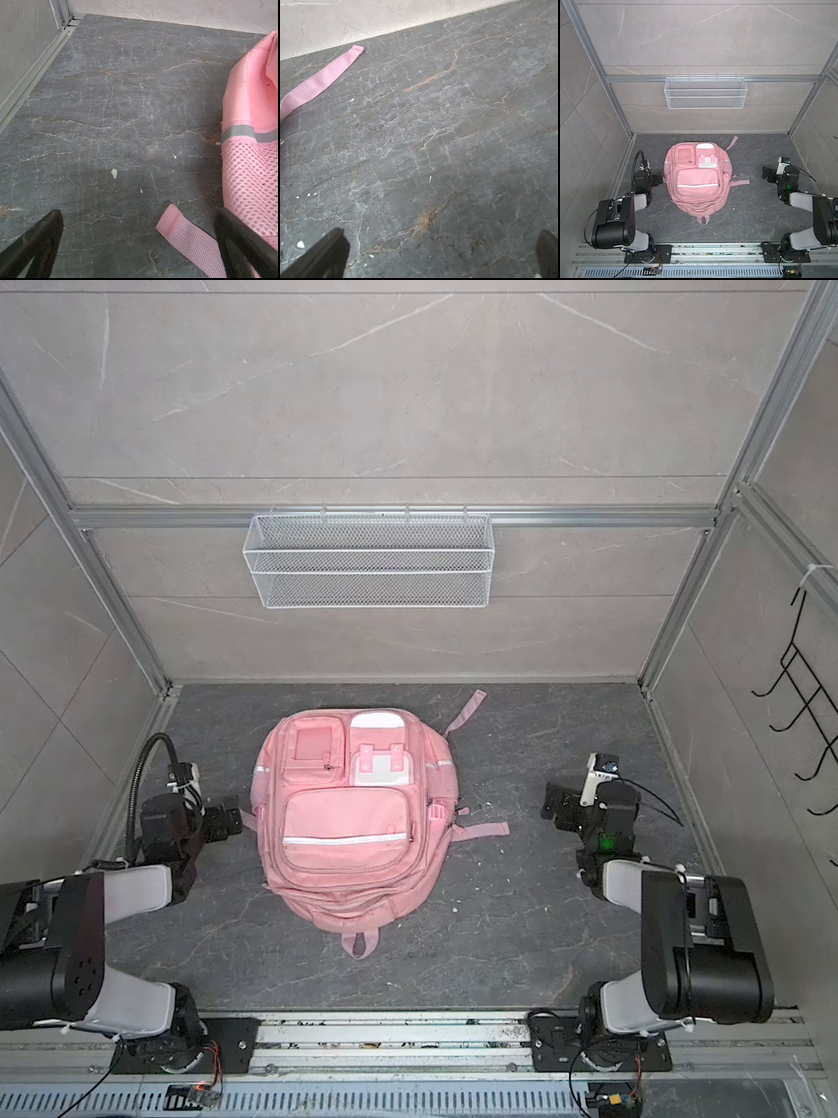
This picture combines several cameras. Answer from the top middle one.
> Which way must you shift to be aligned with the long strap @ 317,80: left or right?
Left.
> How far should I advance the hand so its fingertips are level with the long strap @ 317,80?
About 25.3 cm.
